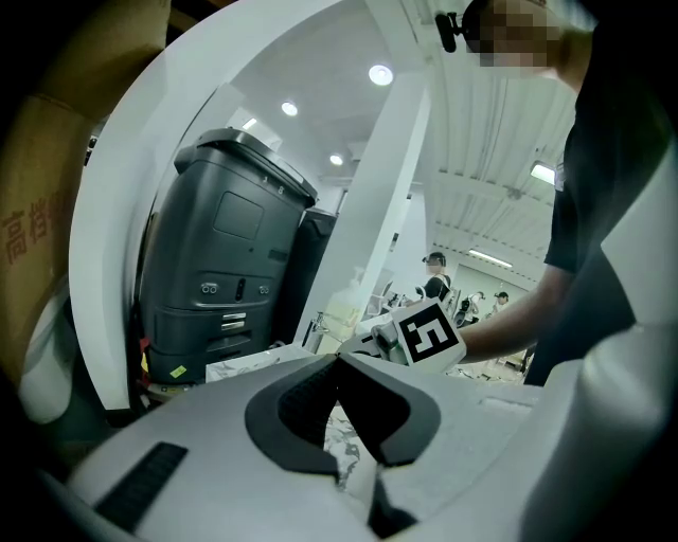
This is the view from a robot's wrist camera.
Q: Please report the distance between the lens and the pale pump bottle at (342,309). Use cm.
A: Approx. 42.1 centimetres.
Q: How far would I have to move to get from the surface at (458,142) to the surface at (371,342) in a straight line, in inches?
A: Approx. 94.2 inches.
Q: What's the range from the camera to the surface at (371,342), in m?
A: Approx. 0.212 metres.
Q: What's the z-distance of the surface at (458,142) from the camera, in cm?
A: Approx. 131.7 centimetres.
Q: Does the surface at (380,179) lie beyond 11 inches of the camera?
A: Yes.
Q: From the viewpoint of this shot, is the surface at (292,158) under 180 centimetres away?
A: No.
